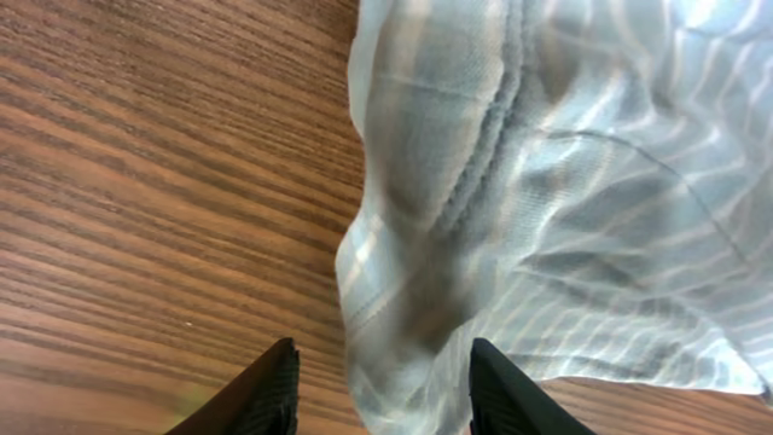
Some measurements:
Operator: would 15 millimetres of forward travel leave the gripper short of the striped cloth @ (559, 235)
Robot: Yes.
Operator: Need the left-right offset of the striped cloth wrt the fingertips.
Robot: 51 millimetres to the right.
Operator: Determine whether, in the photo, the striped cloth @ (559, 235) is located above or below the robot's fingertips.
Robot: Above.
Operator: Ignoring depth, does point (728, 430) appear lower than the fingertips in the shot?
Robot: Yes.
